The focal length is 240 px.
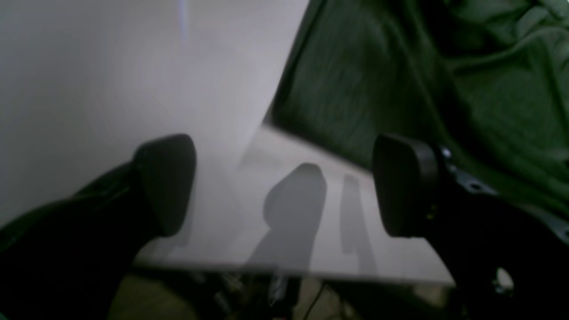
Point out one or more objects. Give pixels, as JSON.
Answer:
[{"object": "shirt", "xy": [400, 80]}]

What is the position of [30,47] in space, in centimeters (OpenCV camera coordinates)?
(-11.7, -5.2, 10.6)

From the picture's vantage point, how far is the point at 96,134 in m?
0.111

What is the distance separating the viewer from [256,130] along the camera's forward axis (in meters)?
0.135

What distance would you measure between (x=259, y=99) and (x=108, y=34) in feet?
0.260

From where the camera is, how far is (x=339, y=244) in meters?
0.144

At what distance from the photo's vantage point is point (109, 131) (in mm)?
113

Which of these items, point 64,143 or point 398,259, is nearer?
point 64,143

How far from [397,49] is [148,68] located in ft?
0.474

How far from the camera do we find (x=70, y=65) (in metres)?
0.111

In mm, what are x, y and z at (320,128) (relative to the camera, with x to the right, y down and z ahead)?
(19, -21, 147)

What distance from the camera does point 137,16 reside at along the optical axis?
0.121 meters

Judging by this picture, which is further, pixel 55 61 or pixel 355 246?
pixel 355 246

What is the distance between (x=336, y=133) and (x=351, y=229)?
0.195ft

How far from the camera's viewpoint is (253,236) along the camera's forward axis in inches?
5.09

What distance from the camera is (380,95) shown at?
0.484 ft

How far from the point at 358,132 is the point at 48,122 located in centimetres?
15.3
